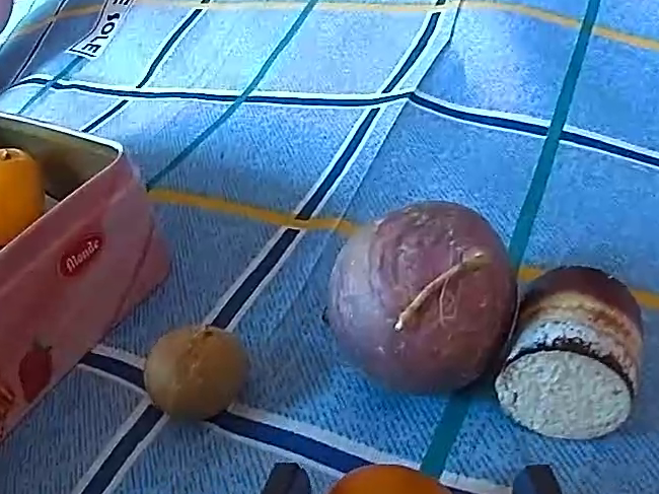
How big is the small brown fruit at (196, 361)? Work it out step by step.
Physical size ≈ 2.4 cm
Opposite edges: (196, 326), (196, 420)
Apparent size = 420 - 326 = 94 px
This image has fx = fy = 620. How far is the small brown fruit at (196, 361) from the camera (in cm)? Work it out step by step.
Depth = focal length × physical size / apparent size = 620 × 2.4 / 94 = 15.8 cm
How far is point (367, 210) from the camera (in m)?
0.21
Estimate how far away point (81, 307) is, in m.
0.17
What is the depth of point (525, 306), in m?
0.15
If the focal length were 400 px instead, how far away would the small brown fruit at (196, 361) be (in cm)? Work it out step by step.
Depth = focal length × physical size / apparent size = 400 × 2.4 / 94 = 10.2 cm
